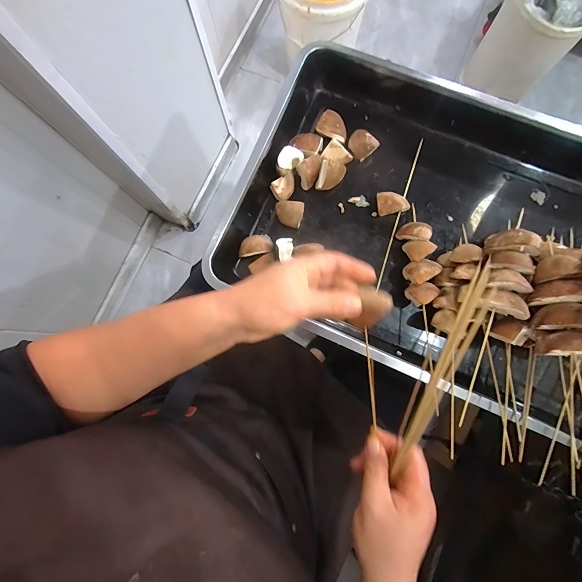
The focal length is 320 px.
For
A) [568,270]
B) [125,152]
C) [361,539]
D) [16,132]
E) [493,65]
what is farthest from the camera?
[493,65]

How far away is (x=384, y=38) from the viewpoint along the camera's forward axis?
51.33 inches

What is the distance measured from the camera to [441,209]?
48.0 cm

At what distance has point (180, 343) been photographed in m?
0.30

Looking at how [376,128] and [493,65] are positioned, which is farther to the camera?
[493,65]

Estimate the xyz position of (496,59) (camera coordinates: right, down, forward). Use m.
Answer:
(0.677, -0.765, 1.041)

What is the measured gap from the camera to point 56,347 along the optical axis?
29.9 cm

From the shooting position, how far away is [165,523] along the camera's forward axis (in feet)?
0.72

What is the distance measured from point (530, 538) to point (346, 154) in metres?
0.81

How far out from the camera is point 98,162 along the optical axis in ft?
2.68

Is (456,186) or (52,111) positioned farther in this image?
(52,111)

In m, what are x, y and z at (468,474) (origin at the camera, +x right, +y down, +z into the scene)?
(0.396, 0.410, 0.702)

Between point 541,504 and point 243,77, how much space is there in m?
1.60

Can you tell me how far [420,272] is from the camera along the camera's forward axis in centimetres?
42.4

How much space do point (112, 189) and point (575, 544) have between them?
133.7 cm

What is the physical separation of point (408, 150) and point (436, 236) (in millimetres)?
142

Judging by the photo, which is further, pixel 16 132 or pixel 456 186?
pixel 16 132

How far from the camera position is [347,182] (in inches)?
19.58

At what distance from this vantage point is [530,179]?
1.539 feet

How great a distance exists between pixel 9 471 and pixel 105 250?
91.6 centimetres

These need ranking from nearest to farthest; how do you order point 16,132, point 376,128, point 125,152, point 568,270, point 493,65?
1. point 568,270
2. point 376,128
3. point 16,132
4. point 125,152
5. point 493,65

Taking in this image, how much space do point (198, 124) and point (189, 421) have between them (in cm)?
86.1

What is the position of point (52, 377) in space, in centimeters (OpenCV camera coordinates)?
(-21.6, 7.9, 28.6)
